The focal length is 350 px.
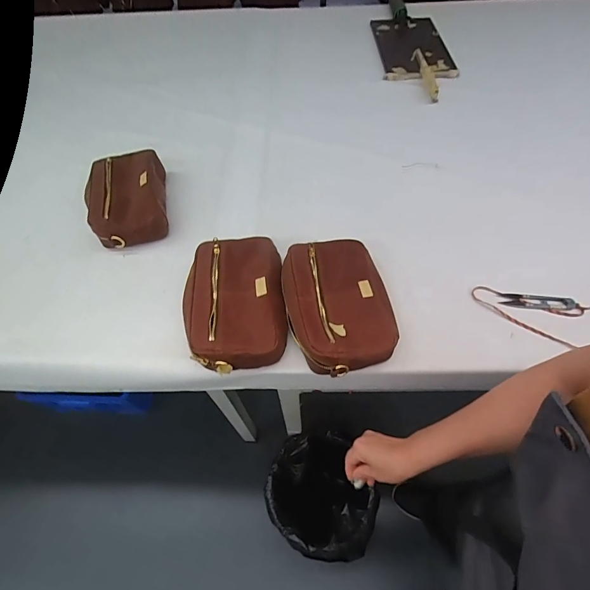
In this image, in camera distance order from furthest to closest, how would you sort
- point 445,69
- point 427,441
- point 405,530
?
point 405,530 > point 445,69 > point 427,441

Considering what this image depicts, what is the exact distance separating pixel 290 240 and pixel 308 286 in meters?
0.757

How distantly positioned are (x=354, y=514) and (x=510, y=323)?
24.48 inches

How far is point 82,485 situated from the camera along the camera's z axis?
1629mm

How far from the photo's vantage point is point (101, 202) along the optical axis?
0.606 meters

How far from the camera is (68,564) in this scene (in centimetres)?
149.6

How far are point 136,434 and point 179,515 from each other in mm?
439

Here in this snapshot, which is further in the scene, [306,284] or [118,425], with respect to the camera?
[118,425]

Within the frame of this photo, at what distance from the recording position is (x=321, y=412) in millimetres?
945

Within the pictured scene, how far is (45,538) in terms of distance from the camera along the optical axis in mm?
1501

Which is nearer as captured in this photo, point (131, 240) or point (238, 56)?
point (131, 240)

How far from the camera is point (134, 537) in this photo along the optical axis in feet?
5.316

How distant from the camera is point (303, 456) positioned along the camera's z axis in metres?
0.931

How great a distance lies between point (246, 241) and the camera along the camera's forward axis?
0.543m

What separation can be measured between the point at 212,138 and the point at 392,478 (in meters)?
0.957

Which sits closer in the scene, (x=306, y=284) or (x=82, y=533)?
(x=306, y=284)

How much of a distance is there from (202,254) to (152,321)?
0.450 ft

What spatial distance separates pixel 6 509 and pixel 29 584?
30.9 cm

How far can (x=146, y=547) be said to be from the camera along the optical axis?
1623 mm

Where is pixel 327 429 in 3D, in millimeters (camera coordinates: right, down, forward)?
(88, 360, 947)

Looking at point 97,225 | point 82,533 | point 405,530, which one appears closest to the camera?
point 97,225

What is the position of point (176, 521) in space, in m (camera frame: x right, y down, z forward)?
(-0.571, 1.085, 1.695)

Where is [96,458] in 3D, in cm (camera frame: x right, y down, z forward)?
(-95.3, 78.6, 169.2)
